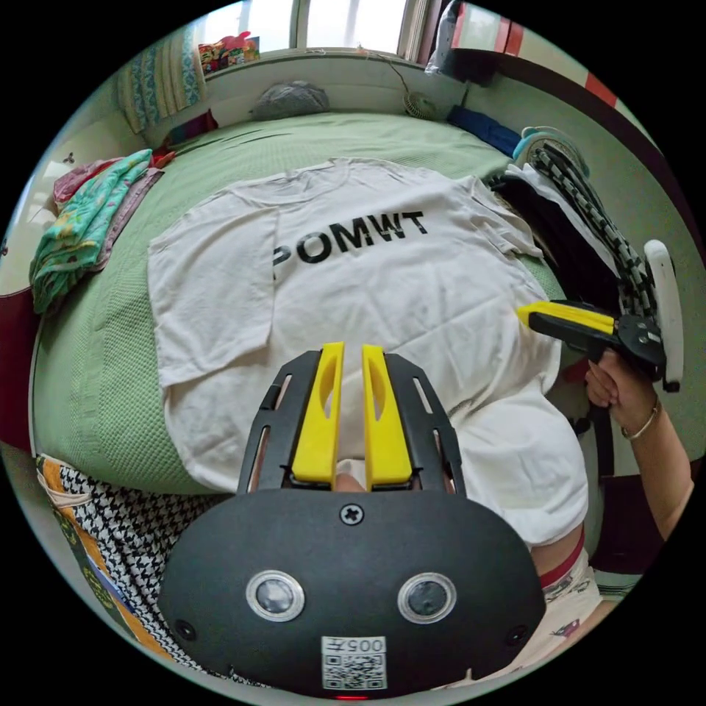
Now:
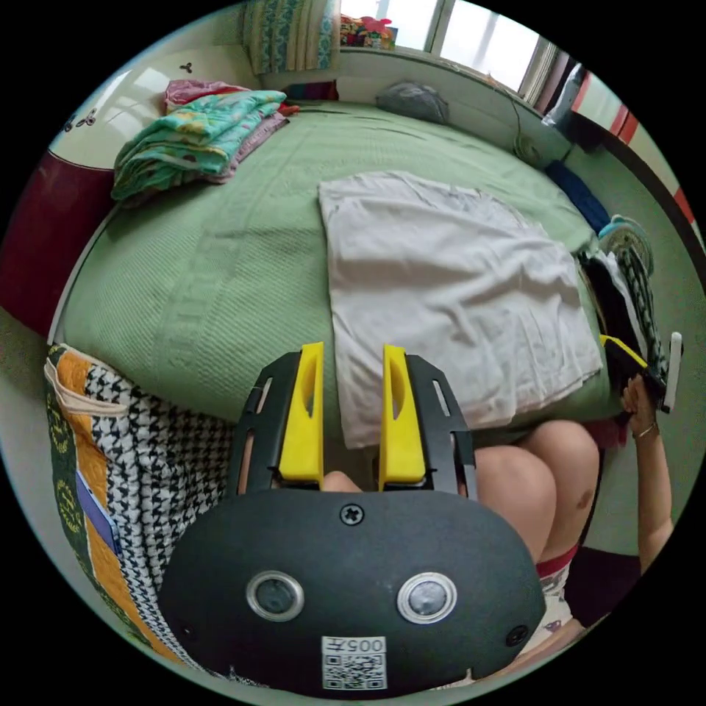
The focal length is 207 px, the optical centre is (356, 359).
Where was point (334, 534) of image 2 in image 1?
on the gripper
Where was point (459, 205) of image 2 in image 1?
[300, 185]
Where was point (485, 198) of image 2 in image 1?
[342, 163]
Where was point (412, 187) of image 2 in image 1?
[241, 194]
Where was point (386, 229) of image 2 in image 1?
[199, 260]
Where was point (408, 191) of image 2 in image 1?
[235, 201]
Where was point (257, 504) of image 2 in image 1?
on the gripper
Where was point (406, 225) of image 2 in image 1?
[222, 243]
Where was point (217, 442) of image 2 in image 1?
[175, 505]
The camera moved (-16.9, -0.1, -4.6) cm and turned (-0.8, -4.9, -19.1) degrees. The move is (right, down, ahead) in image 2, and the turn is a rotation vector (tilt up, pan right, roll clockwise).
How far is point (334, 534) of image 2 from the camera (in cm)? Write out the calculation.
Match in image 1: it moves with the camera, so can't triangulate
Depth ≈ 4.3 cm
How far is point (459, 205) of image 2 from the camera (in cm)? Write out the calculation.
Match in image 1: (300, 185)
Lens distortion: too large to triangulate
Depth ≈ 30.4 cm
